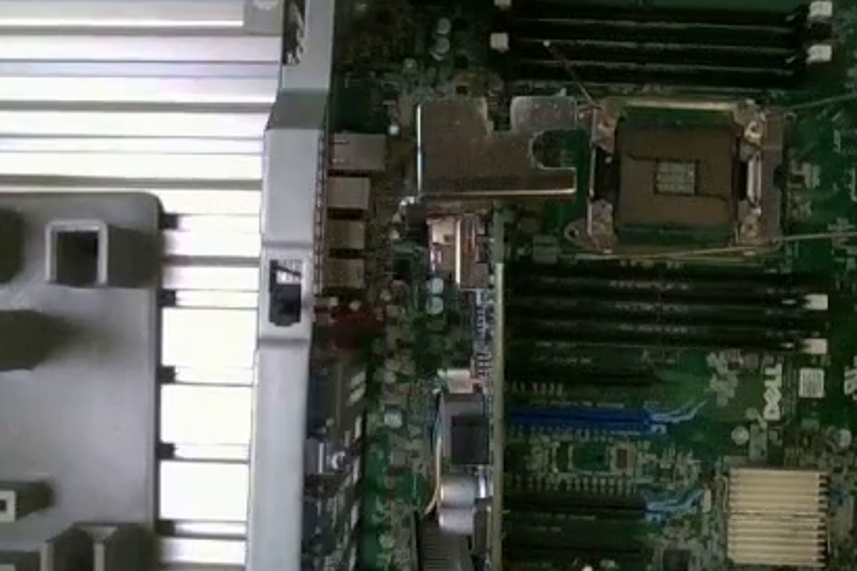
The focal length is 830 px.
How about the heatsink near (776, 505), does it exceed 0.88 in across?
yes
